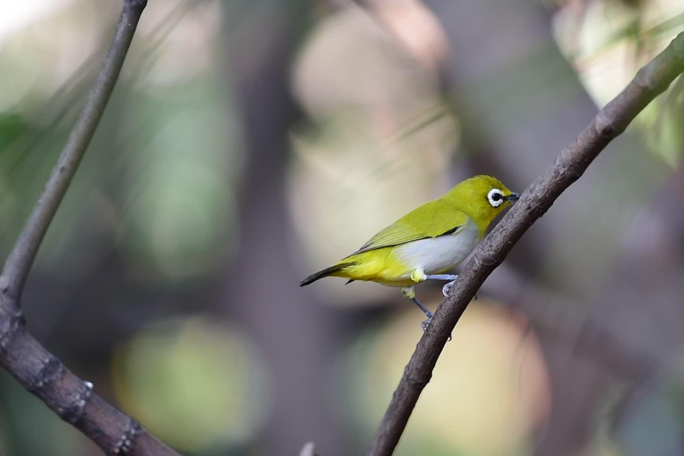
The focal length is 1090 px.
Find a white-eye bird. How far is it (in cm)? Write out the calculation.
Position in the image: (426, 240)
Edges: (300, 286), (515, 193)
Size in pixels = √((515 - 300)² + (286 - 193)²) = 234 px
True size ≈ 10.5 cm
Depth = focal length · true size / size in pixels = 1090 · 10.5 / 234 = 48.9 cm
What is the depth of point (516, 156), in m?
0.595
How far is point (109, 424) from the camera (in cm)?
37.6
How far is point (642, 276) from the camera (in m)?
0.572
